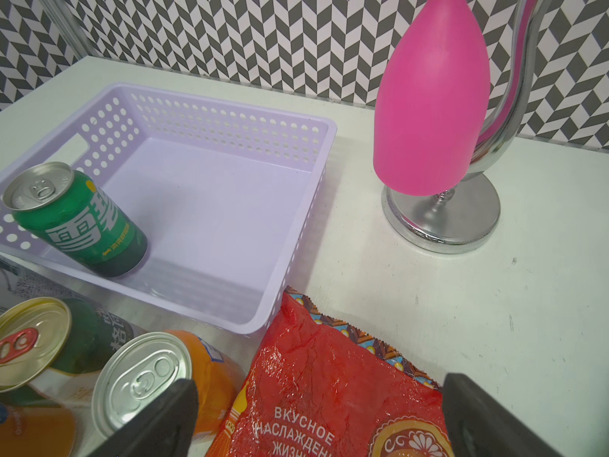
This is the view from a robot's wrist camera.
Input: Pixel (189, 109) is how far from pixel (274, 72) (centimeters)?
Output: approx. 21.4 cm
Input: quick q: pixel (320, 371) farther from cam than pixel (274, 72)? (yes/no)
Output: no
Input: Distance of pixel (573, 132) from the lens (centimeters)?
Output: approx. 40.5 cm
Input: Estimate depth: pixel (158, 47). Answer in centimeters.
Output: approx. 53.0 cm
Input: How far from the camera would you say pixel (585, 151) is (centimeters)?
Output: approx. 41.2 cm
Input: Can you see whether pixel (424, 330) or pixel (189, 109) is farther from the camera?
Output: pixel (189, 109)
Input: how far between pixel (424, 330) and pixel (158, 47)
Answer in centimeters.
Output: approx. 67.1 cm
Input: Q: distance between pixel (573, 132) and pixel (585, 151) (centimeters)?
Output: approx. 3.8 cm
